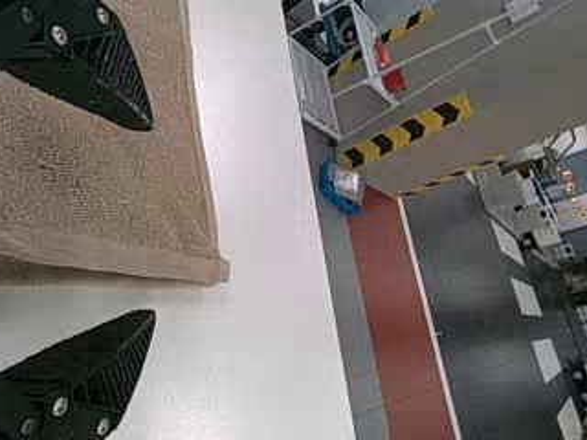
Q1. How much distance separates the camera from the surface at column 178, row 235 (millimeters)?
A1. ~271 millimeters.

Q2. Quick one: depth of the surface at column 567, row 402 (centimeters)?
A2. ~605.4 centimeters.

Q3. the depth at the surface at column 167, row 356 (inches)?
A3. ~9.6 inches.

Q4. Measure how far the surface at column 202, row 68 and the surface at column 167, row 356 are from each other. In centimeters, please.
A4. ~25.3 centimeters.

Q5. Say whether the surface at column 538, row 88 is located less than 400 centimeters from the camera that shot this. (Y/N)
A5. Y.

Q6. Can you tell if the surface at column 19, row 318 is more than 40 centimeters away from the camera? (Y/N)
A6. N.

